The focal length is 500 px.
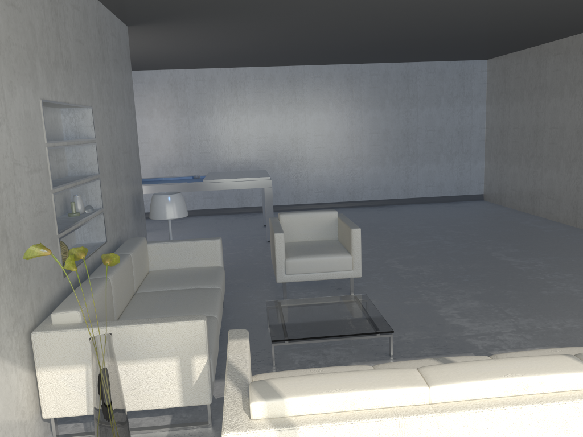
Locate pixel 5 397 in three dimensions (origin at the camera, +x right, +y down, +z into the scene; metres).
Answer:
(-1.20, 0.75, 2.12)

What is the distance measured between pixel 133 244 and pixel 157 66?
199 inches

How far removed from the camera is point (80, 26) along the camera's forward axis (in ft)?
11.2

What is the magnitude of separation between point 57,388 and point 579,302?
378 cm

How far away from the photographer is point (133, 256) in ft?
11.7

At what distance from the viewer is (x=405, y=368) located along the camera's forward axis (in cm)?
171

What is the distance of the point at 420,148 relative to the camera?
9.06 m

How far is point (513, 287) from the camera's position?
4.47m

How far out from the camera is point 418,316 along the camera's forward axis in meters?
3.88

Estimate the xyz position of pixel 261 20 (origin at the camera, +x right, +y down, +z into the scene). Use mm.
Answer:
(-295, -1917, 4892)

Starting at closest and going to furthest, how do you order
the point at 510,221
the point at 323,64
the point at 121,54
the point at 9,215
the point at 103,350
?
1. the point at 103,350
2. the point at 9,215
3. the point at 121,54
4. the point at 510,221
5. the point at 323,64

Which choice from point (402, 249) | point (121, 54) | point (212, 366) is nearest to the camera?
point (212, 366)

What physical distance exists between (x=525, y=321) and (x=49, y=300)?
3.18m

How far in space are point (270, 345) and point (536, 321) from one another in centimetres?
195

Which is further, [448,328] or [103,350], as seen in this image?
[448,328]

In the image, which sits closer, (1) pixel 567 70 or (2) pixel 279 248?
(2) pixel 279 248

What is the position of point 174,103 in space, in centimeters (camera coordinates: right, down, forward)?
(-197, -194, 851)

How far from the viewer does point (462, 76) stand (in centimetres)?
890

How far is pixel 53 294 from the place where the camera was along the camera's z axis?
270 cm

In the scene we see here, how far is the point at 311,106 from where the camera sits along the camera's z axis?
8742mm

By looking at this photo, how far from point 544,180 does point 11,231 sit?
7175 millimetres

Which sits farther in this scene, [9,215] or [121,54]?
[121,54]

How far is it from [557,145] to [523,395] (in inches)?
251
